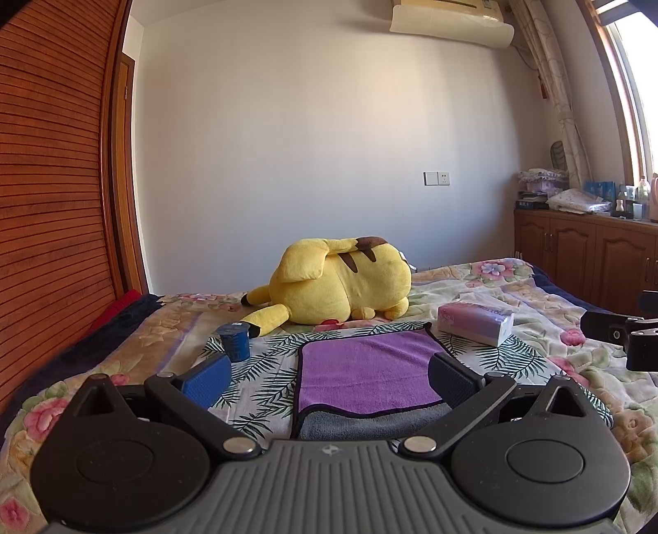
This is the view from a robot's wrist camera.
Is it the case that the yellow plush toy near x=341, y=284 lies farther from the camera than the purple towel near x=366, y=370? Yes
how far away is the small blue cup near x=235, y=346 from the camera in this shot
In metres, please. 0.553 metres
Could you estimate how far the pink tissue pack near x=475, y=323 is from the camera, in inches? 21.8 inches
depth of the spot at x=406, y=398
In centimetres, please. 41.2 centimetres
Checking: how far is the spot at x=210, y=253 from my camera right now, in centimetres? 173.5 centimetres
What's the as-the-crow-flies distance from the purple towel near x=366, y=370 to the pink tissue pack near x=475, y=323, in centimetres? 24.1 centimetres
